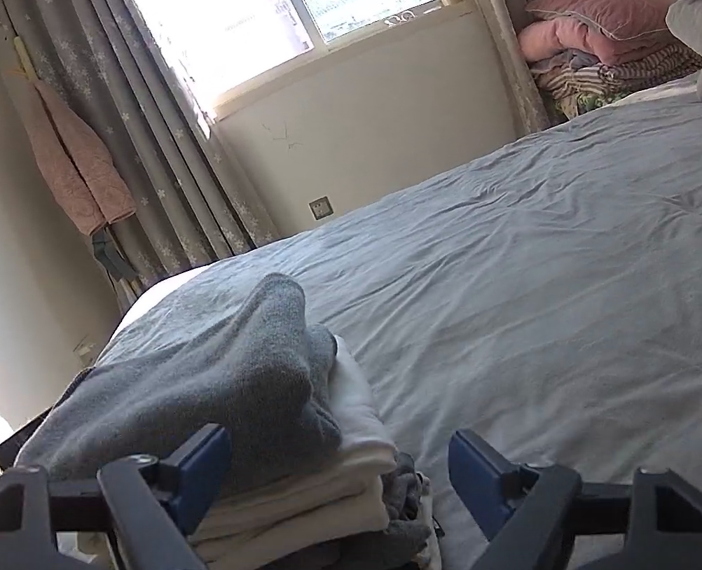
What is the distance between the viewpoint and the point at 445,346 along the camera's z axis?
1.814 ft

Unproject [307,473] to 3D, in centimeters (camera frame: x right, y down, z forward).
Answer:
(-2.0, 9.0, 23.7)

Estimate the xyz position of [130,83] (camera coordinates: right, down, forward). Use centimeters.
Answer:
(-91.4, -85.4, 193.2)

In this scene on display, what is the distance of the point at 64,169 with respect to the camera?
72.02 inches

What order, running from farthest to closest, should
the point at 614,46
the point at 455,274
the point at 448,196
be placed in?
the point at 614,46
the point at 448,196
the point at 455,274

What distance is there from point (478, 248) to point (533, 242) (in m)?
0.090

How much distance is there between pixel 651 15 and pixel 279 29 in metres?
1.569

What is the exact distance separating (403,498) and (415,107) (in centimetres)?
213.6

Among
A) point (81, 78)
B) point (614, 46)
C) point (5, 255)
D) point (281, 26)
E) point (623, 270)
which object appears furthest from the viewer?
point (281, 26)

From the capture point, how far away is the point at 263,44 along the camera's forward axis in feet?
7.123

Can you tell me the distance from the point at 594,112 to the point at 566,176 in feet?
1.655

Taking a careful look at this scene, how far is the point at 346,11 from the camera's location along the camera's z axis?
2.181 m

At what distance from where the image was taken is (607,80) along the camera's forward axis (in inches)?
61.14

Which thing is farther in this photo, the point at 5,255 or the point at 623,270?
the point at 5,255

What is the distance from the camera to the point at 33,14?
5.898ft

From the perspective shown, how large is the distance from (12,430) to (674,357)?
66.54 inches

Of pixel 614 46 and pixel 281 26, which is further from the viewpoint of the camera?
pixel 281 26

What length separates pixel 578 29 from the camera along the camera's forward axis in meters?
1.580

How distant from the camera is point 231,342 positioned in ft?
0.857

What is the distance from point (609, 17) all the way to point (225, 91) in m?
1.608

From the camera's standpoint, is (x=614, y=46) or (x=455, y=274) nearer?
(x=455, y=274)

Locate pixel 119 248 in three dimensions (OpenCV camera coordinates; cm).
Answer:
(-101.9, -17.1, 214.1)

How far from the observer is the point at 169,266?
219.7 centimetres
